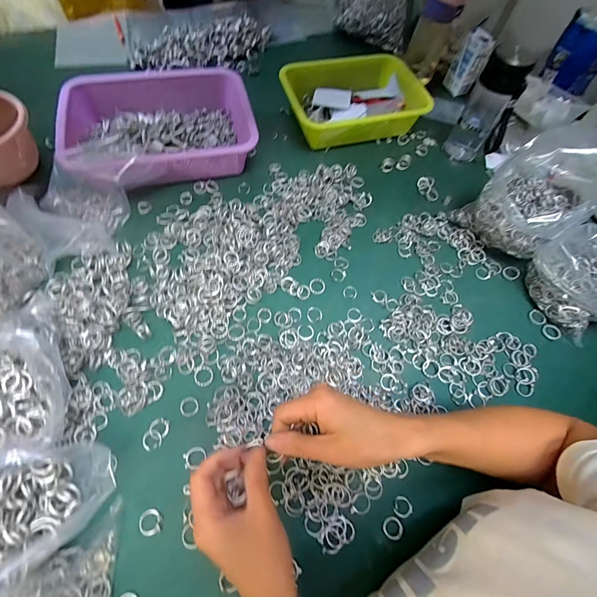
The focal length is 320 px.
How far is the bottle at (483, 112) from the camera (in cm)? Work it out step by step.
Edge pixels: (523, 56), (469, 162)
Real size ≈ 21.8 cm
Size in the image = √((523 - 469)² + (162 - 56)²) = 119 px
Depth = focal length × real size / size in the image = 320 × 21.8 / 119 = 58.6 cm
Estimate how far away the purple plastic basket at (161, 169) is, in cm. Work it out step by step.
Edge pixels: (54, 134), (257, 125)
Real size ≈ 35.4 cm
Size in the image = √((257 - 54)² + (134 - 125)²) = 203 px
Depth = focal length × real size / size in the image = 320 × 35.4 / 203 = 55.8 cm
